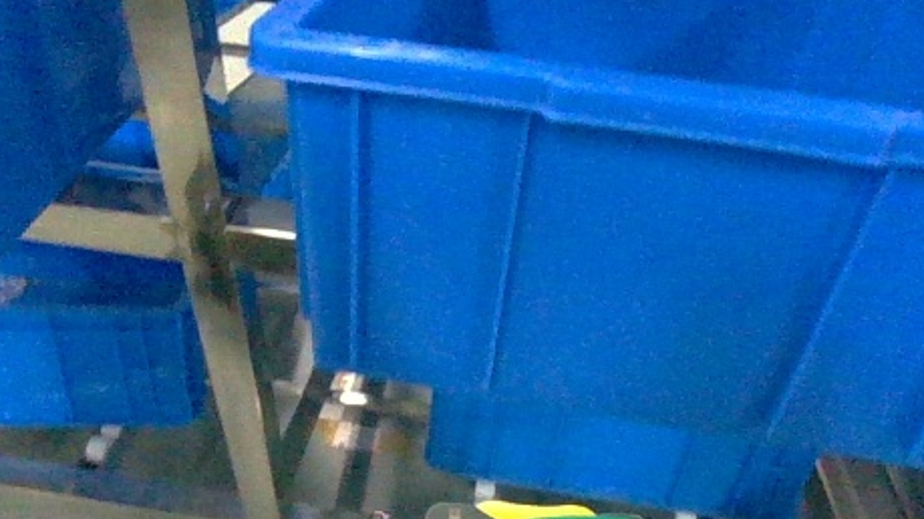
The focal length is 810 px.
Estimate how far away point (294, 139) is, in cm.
33.7
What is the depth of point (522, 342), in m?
0.379
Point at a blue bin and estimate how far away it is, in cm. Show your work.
Location: (741, 475)
Edges: (432, 431), (802, 490)
Span in pixels = sqrt((802 - 432)^2 + (490 - 431)^2) = 375 px
True span ≈ 40.4 cm
Depth = focal length * true span / span in pixels = 810 * 40.4 / 375 = 87.3 cm
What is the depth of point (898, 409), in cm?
37.2
